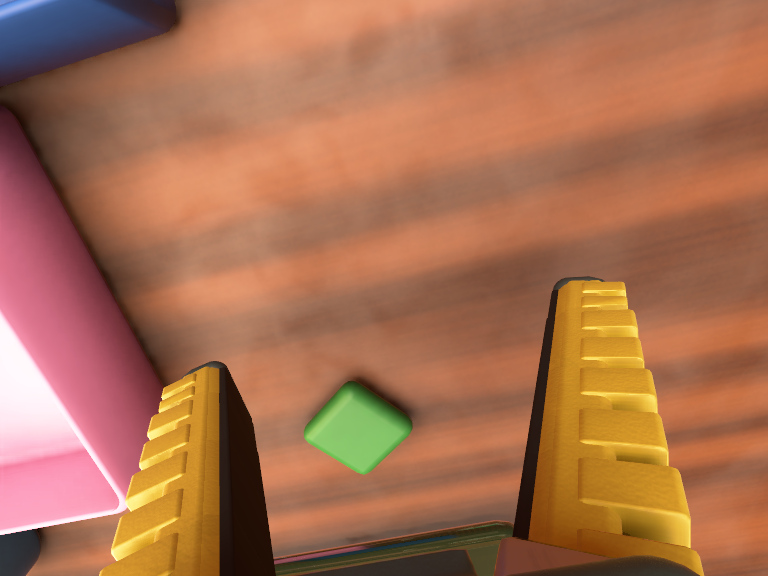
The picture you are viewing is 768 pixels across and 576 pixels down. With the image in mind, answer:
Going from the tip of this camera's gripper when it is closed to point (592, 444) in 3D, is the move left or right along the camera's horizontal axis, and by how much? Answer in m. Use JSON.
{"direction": "right", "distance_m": 0.032}

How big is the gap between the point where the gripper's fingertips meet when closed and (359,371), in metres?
0.063

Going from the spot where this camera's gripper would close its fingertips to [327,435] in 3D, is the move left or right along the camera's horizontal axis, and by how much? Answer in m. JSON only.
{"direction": "left", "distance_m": 0.030}

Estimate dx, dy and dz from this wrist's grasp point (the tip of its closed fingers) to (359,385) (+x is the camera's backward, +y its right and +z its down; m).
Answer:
(-0.055, -0.014, 0.022)

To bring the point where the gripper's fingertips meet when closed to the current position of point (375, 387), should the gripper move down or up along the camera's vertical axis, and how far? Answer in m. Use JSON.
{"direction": "down", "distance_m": 0.025}

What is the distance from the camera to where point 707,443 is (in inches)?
8.29

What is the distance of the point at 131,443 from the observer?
173mm

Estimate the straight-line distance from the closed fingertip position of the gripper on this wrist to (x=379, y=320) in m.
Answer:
0.050

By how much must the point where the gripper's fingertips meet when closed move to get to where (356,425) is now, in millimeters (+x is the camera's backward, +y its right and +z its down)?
(-57, -15, 42)

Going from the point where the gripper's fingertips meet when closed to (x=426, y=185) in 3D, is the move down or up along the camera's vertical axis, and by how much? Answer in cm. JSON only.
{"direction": "up", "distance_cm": 6.5}

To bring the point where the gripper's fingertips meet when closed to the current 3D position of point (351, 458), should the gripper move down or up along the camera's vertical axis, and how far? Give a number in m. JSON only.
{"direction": "down", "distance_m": 0.060}

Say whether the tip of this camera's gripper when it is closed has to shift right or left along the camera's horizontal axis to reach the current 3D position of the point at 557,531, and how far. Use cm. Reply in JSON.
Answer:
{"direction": "right", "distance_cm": 2.1}

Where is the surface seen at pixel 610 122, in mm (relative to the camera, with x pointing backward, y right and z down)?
(-154, 85, -62)

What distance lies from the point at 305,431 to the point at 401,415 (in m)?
0.048

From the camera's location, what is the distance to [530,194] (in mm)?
165

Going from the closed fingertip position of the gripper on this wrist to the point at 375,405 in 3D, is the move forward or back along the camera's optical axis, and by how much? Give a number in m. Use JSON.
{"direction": "forward", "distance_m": 0.054}

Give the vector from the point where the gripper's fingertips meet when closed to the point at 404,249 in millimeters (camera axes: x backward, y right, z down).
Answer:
(-36, 6, -40)

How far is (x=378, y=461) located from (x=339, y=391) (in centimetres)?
4.3

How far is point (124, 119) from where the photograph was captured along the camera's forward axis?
0.157m

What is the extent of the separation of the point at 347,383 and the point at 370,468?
4.8 centimetres
